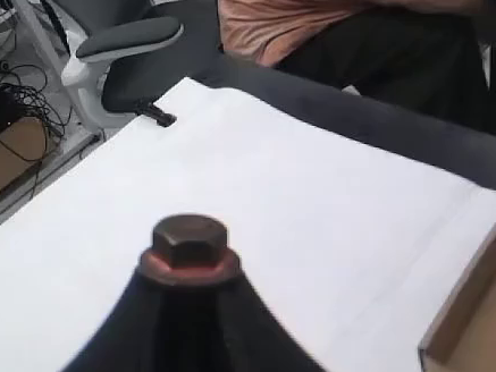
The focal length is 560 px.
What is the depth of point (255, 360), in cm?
8.1
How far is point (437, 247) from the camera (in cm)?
45.6
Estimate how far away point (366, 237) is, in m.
0.48
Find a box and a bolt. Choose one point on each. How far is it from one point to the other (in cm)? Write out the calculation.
Box: at (478, 340), depth ≈ 39.1 cm
Bolt: at (185, 239), depth ≈ 10.7 cm
Gap across the image ≈ 23.1 cm
Depth gap = 39.1 - 10.7 = 28.4 cm
Total distance = √(gap across the image² + depth gap²) = √(23.1² + 28.4²) = 36.6 cm
